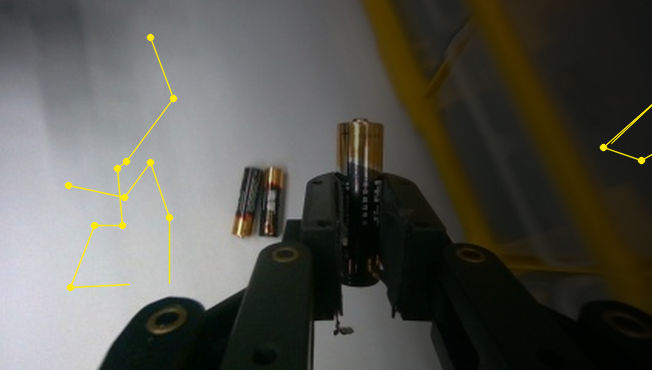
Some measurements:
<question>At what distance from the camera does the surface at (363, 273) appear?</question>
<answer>approximately 11 cm</answer>
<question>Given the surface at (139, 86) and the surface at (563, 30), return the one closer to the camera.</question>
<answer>the surface at (563, 30)</answer>
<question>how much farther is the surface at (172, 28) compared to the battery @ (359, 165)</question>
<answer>approximately 17 cm</answer>
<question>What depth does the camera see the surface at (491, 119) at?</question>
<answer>approximately 15 cm</answer>
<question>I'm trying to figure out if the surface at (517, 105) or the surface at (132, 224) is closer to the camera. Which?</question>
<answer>the surface at (517, 105)</answer>
